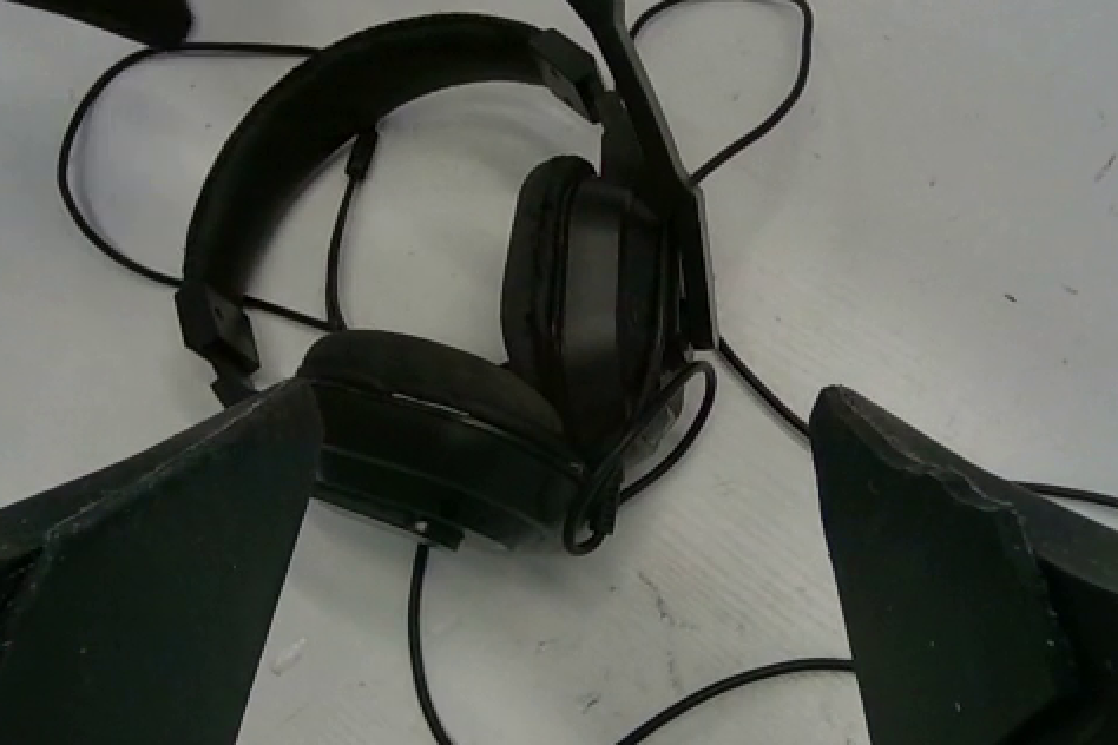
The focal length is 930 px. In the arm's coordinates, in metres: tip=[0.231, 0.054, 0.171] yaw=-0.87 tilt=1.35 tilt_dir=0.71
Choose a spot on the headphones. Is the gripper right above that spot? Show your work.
Headphones: pixel (451, 446)
Going straight down, the gripper lands at: (595, 552)
Gap right in the image: about -0.034 m
Gap up in the image: about 0.020 m
Image right, in the arm's axes = (cos(yaw), sin(yaw)) = (cos(-0.87), sin(-0.87)) = (0.645, -0.764)
Image up, in the arm's axes = (-sin(yaw), cos(yaw)) = (0.764, 0.645)
Move = gap right * image right + gap up * image up = -0.034 * (0.645, -0.764) + 0.020 * (0.764, 0.645) = (-0.007, 0.039) m
Target = tip + move = (0.231, 0.054) + (-0.007, 0.039) = (0.224, 0.093) m
Length of the move = sqrt((-0.007)^2 + 0.039^2) = 0.040 m
Lined up (within 0.02 m)? 0.040 >= 0.02, so no
